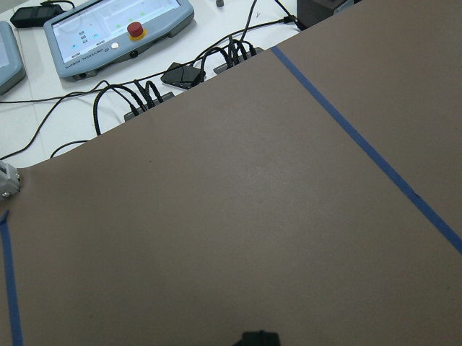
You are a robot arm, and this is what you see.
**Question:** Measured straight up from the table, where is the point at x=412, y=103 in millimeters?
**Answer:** 0

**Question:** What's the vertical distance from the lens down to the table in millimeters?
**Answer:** 313

